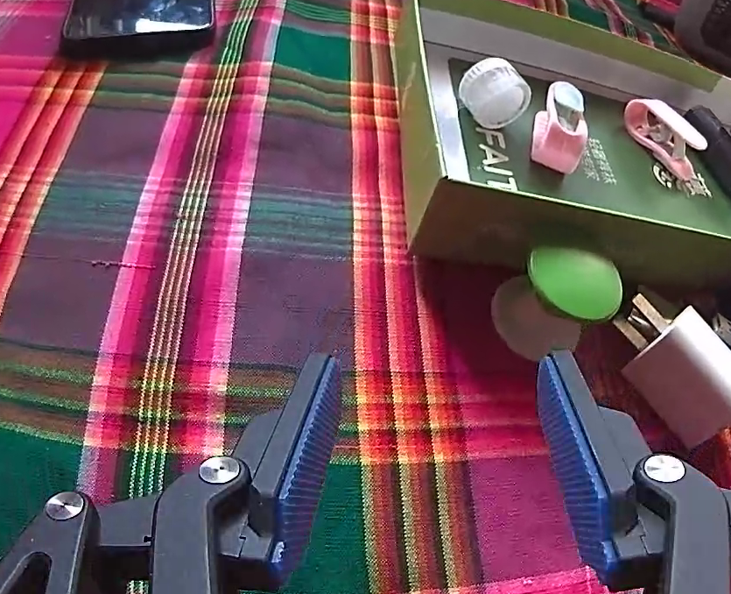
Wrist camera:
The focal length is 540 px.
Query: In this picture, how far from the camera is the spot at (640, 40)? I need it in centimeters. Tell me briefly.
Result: I'd say 33.2 cm.
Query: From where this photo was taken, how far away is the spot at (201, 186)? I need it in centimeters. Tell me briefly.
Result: Maybe 18.1 cm.
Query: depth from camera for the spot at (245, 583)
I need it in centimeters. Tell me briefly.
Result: Approximately 7.1 cm.
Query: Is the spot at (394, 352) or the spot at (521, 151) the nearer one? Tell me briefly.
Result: The spot at (394, 352), by the look of it.
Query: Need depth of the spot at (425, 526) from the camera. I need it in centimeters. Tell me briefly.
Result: It's roughly 13.6 cm from the lens.
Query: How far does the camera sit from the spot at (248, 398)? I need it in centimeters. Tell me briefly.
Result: It's roughly 14.5 cm from the lens.
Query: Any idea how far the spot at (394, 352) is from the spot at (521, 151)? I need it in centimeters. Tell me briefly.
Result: Straight line: 11.4 cm.
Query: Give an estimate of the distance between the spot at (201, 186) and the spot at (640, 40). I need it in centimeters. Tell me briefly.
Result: Looks like 33.8 cm.
